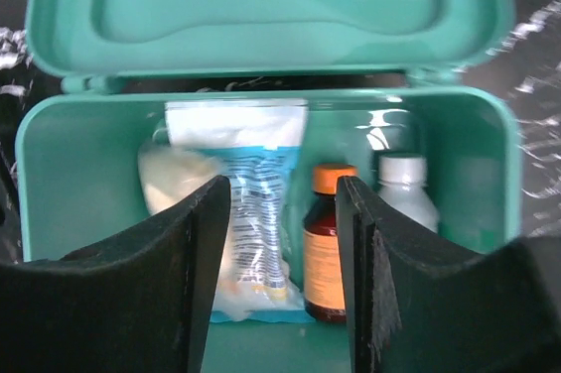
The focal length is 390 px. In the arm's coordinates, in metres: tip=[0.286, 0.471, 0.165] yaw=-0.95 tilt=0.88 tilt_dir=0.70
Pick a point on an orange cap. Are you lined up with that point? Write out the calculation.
Orange cap: at (328, 174)
Going straight down, the gripper lands at: (304, 160)
Offset right in the picture ≈ 0.018 m
Offset up in the picture ≈ -0.006 m
Picture right, in the arm's axes = (cos(yaw), sin(yaw)) = (cos(-0.95), sin(-0.95)) = (0.582, -0.813)
Picture up, in the arm's axes = (-sin(yaw), cos(yaw)) = (0.813, 0.582)
Move = offset right × picture right + offset up × picture up = 0.018 × (0.582, -0.813) + (-0.006) × (0.813, 0.582) = (0.006, -0.018) m
Target = tip + move = (0.286, 0.471) + (0.006, -0.018) = (0.292, 0.453) m
Length of the move = √(0.006² + (-0.018)²) = 0.019 m
Lined up (within 0.02 m)? 0.019 < 0.02, so yes
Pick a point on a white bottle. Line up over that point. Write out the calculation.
White bottle: at (403, 172)
Going straight down, the gripper lands at: (304, 160)
Offset right in the picture ≈ 0.065 m
Offset up in the picture ≈ -0.004 m
Picture right, in the arm's axes = (cos(yaw), sin(yaw)) = (cos(-0.95), sin(-0.95)) = (0.582, -0.813)
Picture up, in the arm's axes = (-sin(yaw), cos(yaw)) = (0.813, 0.582)
Move = offset right × picture right + offset up × picture up = 0.065 × (0.582, -0.813) + (-0.004) × (0.813, 0.582) = (0.035, -0.055) m
Target = tip + move = (0.286, 0.471) + (0.035, -0.055) = (0.321, 0.416) m
Length of the move = √(0.035² + (-0.055)²) = 0.065 m
Lined up already (within 0.02 m)? 0.065 ≥ 0.02, so no
